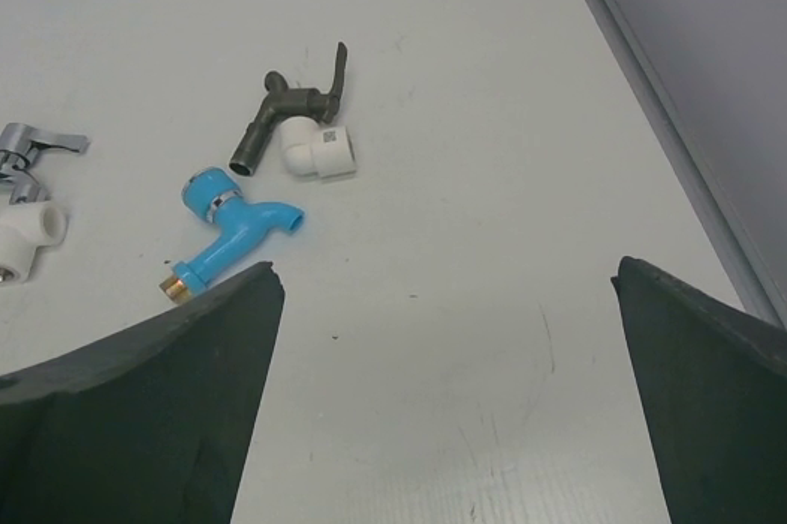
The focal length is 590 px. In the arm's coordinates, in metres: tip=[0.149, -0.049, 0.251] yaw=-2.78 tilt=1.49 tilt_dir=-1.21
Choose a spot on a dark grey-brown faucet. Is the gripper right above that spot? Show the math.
Dark grey-brown faucet: at (283, 101)
Where the gripper would land: (468, 464)
Offset right in the picture ~ -0.152 m
Offset up in the picture ~ 0.282 m
Picture right, in the arm's axes = (cos(yaw), sin(yaw)) = (cos(-2.78), sin(-2.78)) = (-0.935, -0.354)
Picture up, in the arm's axes = (-sin(yaw), cos(yaw)) = (0.354, -0.935)
Move = offset right * picture right + offset up * picture up = -0.152 * (-0.935, -0.354) + 0.282 * (0.354, -0.935) = (0.242, -0.210) m
Goal = tip + move = (0.149, -0.049) + (0.242, -0.210) = (0.391, -0.259) m
Length of the move = sqrt(0.242**2 + (-0.210)**2) = 0.320 m
Lined up (within 0.02 m)? 0.320 >= 0.02, so no
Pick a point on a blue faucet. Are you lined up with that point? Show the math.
Blue faucet: at (210, 193)
Where the gripper would land: (468, 464)
Offset right in the picture ~ -0.187 m
Offset up in the picture ~ 0.180 m
Picture right, in the arm's axes = (cos(yaw), sin(yaw)) = (cos(-2.78), sin(-2.78)) = (-0.935, -0.354)
Picture up, in the arm's axes = (-sin(yaw), cos(yaw)) = (0.354, -0.935)
Move = offset right * picture right + offset up * picture up = -0.187 * (-0.935, -0.354) + 0.180 * (0.354, -0.935) = (0.239, -0.102) m
Goal = tip + move = (0.149, -0.049) + (0.239, -0.102) = (0.388, -0.151) m
Length of the move = sqrt(0.239**2 + (-0.102)**2) = 0.260 m
Lined up (within 0.02 m)? 0.260 >= 0.02, so no
